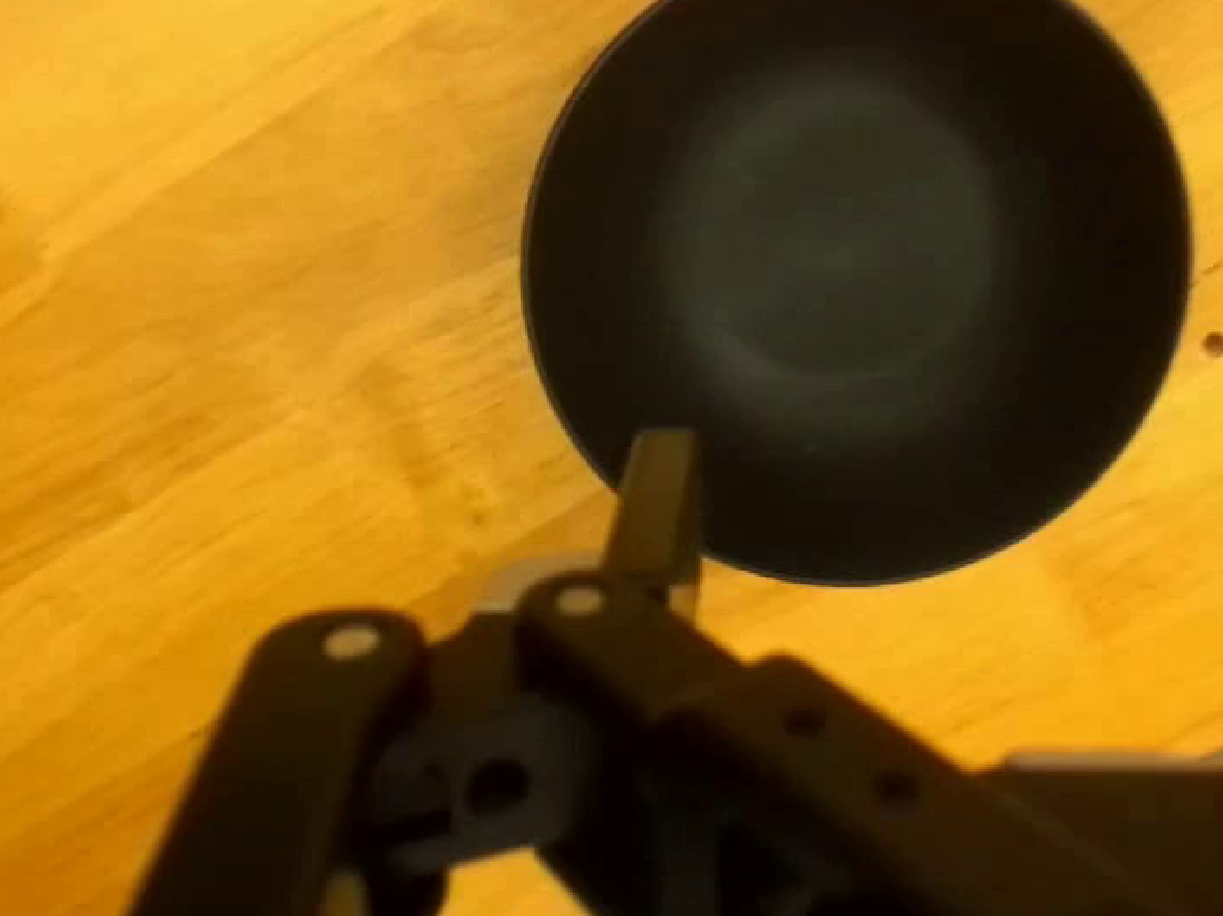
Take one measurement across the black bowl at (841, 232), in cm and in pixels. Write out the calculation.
True size ~ 17.5 cm
Opposite edges: (594, 66), (1125, 447)
Apparent size = sqrt((1125 - 594)**2 + (447 - 66)**2) = 654 px
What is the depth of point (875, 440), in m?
0.406
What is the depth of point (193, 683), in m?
0.440
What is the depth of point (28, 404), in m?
0.402
